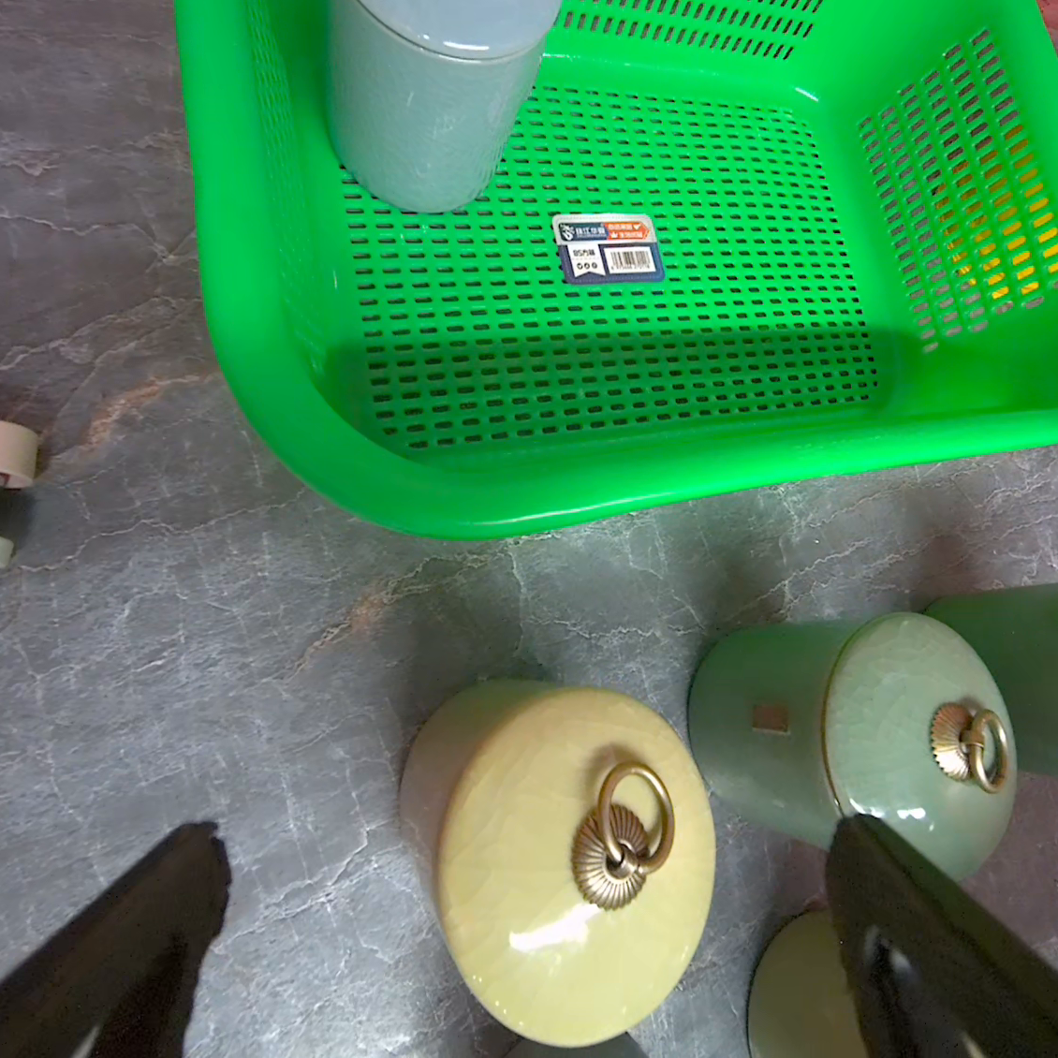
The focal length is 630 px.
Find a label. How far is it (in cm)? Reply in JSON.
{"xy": [605, 244], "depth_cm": 30.8}
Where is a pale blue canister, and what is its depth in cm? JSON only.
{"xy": [443, 14], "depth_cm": 19.8}
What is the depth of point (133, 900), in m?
0.08
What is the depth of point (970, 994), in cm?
6.7
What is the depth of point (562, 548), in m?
0.27
